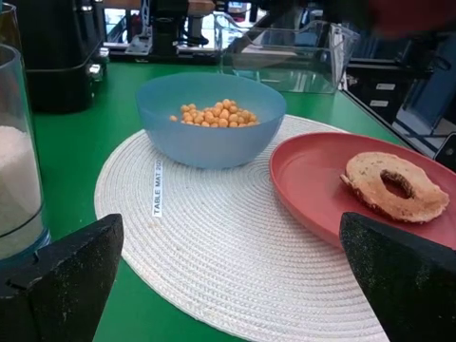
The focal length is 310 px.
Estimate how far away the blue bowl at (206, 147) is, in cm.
33.0
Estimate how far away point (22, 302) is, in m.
0.057
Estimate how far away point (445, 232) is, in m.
0.274
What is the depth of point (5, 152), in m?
0.174
